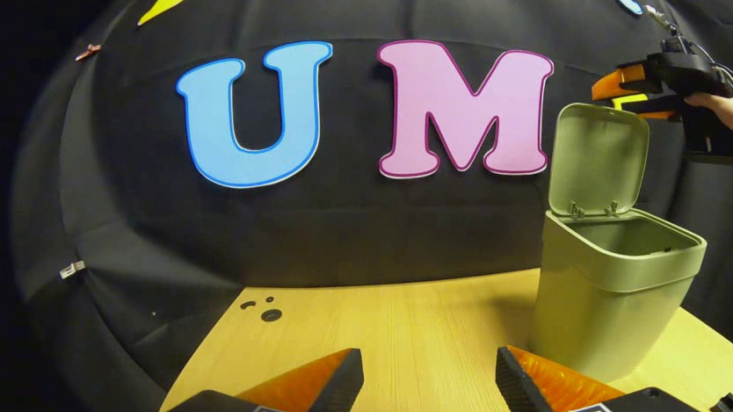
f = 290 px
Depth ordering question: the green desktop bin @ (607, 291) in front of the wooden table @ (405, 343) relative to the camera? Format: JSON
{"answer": true}
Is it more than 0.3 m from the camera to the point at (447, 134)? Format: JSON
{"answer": true}
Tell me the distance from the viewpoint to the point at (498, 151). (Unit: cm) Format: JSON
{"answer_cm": 37.8}
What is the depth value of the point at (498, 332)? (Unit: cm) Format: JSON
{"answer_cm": 39.4}
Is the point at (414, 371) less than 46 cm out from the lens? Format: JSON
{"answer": true}
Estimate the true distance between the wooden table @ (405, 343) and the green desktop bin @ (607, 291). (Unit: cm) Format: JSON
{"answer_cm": 33.4}
